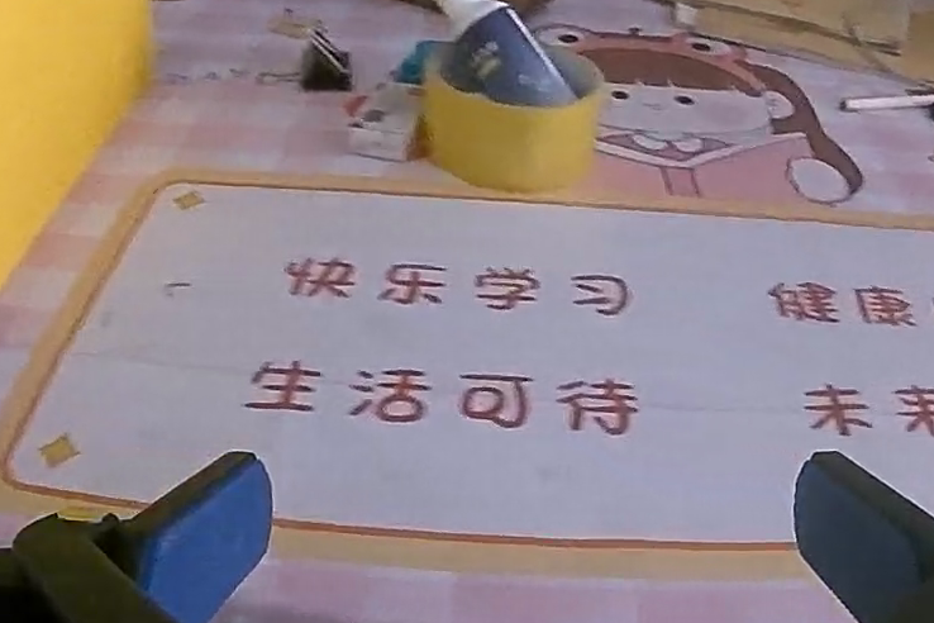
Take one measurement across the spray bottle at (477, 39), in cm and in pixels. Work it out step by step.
Real span ≈ 4.6 cm
Edges: (440, 69), (514, 11)
Apparent span = √((514 − 440)² + (69 − 11)²) = 94 px
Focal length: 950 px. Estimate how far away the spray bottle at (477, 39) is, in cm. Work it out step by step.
Depth = focal length × real span / apparent span = 950 × 4.6 / 94 = 46.5 cm
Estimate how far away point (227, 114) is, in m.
0.48
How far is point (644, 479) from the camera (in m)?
0.30
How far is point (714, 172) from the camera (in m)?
0.47
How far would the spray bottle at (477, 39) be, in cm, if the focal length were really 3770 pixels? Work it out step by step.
Depth = focal length × real span / apparent span = 3770 × 4.6 / 94 = 184.5 cm
